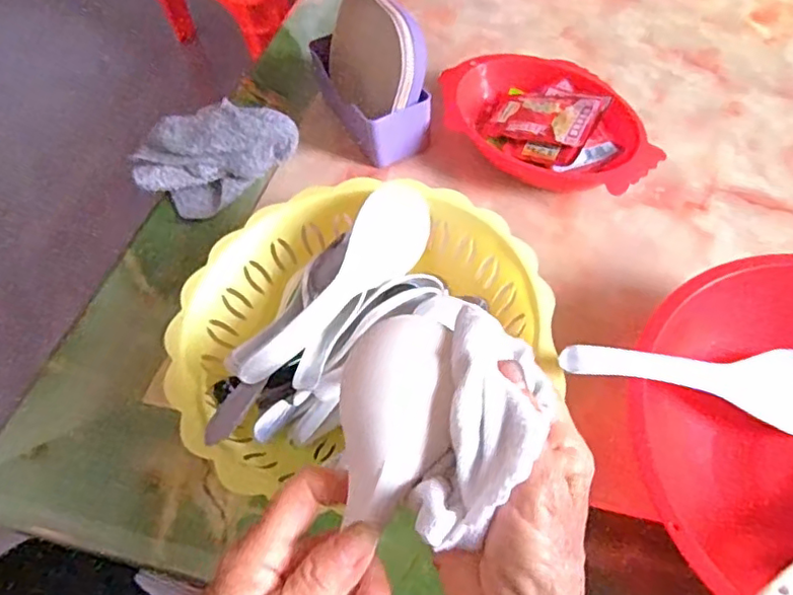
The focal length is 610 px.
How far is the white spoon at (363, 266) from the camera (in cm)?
43.0
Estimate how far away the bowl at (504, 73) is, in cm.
58.2
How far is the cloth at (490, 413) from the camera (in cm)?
25.8
